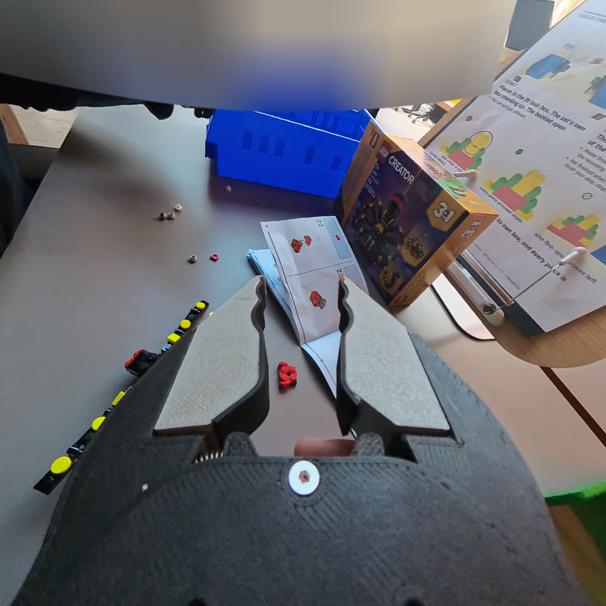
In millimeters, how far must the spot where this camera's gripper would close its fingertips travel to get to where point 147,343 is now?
152

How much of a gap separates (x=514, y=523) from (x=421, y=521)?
19mm

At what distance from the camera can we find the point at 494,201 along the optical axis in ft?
0.978

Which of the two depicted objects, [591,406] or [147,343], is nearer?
[147,343]

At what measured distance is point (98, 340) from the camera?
20.4 centimetres

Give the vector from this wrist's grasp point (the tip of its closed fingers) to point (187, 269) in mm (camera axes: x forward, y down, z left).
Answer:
(121, -22, 123)

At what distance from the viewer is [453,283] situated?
1.018ft

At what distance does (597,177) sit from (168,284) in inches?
16.93

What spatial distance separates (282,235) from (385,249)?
0.134m

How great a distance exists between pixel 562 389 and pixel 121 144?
0.699 metres

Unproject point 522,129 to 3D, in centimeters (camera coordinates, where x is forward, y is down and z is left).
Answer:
(29.3, -19.9, -25.2)

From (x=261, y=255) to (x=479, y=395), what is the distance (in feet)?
0.972

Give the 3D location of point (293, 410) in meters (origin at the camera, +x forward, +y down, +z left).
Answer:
(0.215, 0.091, 0.008)

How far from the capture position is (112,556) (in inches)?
1.58

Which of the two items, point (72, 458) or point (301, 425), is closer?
point (72, 458)

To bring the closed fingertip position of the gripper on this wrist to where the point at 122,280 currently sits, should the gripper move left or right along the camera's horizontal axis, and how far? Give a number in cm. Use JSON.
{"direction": "left", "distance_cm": 17.2}

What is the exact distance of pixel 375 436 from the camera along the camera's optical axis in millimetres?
60

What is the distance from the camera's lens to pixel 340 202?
1.312ft

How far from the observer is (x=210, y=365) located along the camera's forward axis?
7.9cm

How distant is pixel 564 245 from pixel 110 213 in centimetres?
48.0

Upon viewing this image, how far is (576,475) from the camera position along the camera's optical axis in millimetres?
257

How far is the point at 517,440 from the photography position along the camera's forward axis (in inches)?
10.34

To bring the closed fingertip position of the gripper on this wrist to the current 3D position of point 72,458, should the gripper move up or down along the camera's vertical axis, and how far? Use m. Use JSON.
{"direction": "down", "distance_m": 0.103}

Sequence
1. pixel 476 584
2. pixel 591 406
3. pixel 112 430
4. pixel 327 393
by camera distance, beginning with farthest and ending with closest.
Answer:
pixel 591 406, pixel 327 393, pixel 112 430, pixel 476 584

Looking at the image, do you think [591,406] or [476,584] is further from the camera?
[591,406]

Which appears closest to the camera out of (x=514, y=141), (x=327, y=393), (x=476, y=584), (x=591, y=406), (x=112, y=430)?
(x=476, y=584)

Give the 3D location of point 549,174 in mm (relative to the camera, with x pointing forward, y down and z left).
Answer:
(269, -136, -261)
